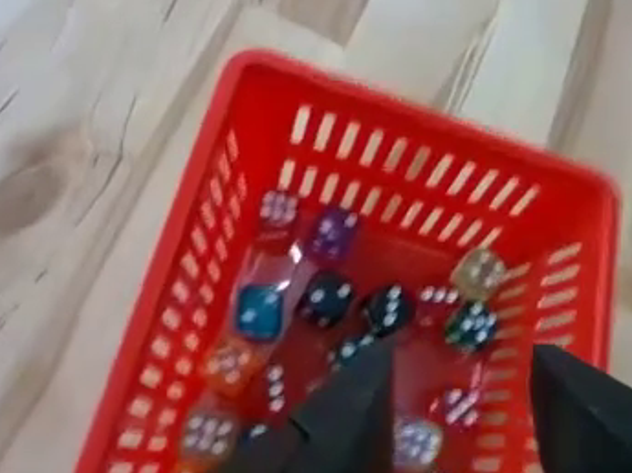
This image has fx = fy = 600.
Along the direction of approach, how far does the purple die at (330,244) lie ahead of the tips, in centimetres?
8.6 centimetres.
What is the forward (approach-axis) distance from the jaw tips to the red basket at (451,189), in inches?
3.3 inches.
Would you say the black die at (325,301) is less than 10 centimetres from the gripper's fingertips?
Yes.
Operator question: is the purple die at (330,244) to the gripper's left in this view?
Yes.
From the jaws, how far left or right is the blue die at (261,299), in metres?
Left: 0.054 metres.
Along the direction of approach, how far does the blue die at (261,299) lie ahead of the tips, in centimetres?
6.7 centimetres.
